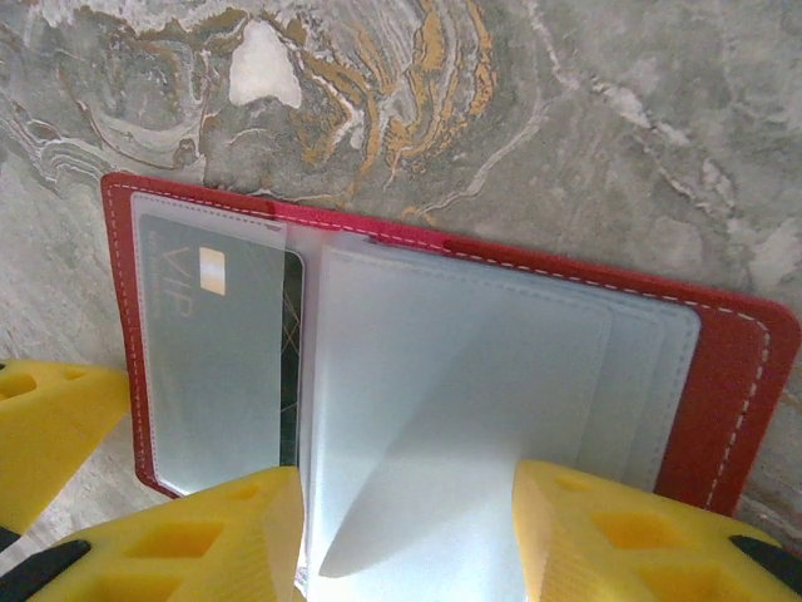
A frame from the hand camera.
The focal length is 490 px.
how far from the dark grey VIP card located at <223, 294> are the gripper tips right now 6.9 cm
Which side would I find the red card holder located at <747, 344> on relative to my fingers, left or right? Right
